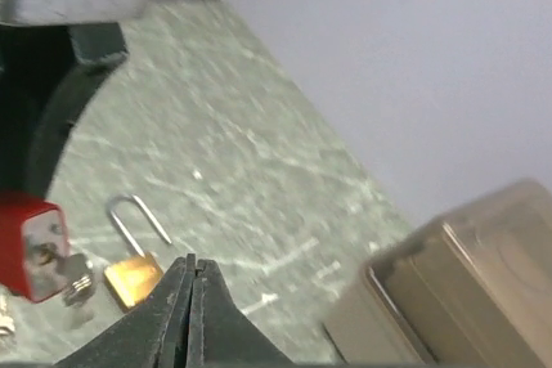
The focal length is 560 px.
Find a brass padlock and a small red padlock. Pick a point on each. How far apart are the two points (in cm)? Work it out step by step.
Brass padlock: pixel (131, 277), depth ≈ 56.4 cm
Small red padlock: pixel (22, 238), depth ≈ 18.4 cm
Offset across the image ≈ 7.0 cm
Depth offset = 56.4 − 18.4 = 38.0 cm
Distance = √(offset across the image² + depth offset²) = √(7.0² + 38.0²) = 38.6 cm
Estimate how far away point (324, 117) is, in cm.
87.0
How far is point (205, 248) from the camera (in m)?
0.635
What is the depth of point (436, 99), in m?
0.722
